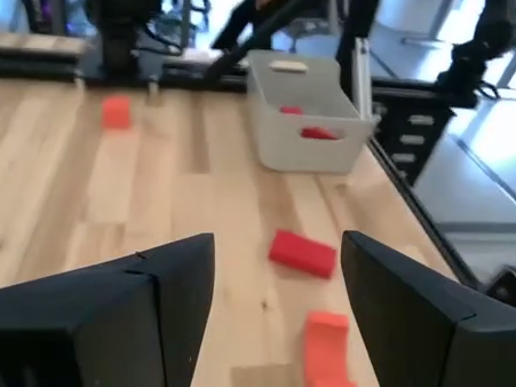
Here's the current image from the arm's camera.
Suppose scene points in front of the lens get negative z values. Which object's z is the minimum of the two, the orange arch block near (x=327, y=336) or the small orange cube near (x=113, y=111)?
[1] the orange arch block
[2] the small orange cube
[2] the small orange cube
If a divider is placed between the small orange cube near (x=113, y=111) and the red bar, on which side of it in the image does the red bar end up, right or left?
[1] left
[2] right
[2] right
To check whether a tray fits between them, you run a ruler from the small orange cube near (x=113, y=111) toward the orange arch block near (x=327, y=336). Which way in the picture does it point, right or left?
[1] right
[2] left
[1] right
